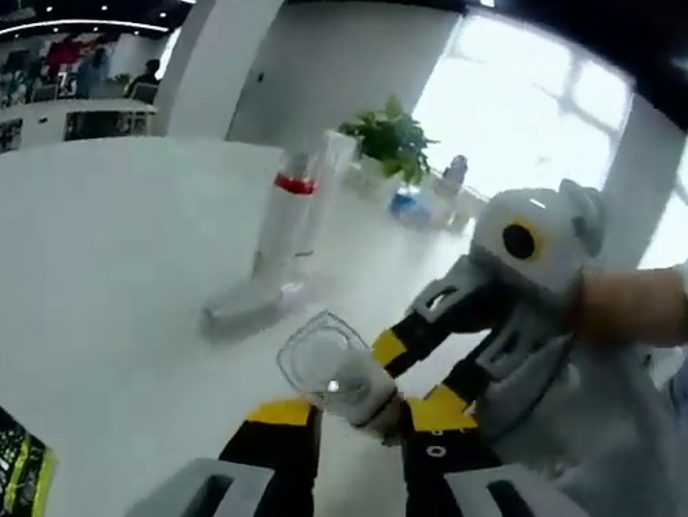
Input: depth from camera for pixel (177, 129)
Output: Approximately 215.3 centimetres.
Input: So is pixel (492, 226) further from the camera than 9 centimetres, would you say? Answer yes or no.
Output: Yes.
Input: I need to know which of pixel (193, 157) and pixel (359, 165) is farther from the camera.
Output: Pixel (359, 165).
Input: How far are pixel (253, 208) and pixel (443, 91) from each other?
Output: Approximately 221.8 centimetres.
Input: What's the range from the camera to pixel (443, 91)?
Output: Approximately 202.4 centimetres.
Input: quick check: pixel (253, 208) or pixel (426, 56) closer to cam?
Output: Pixel (253, 208).
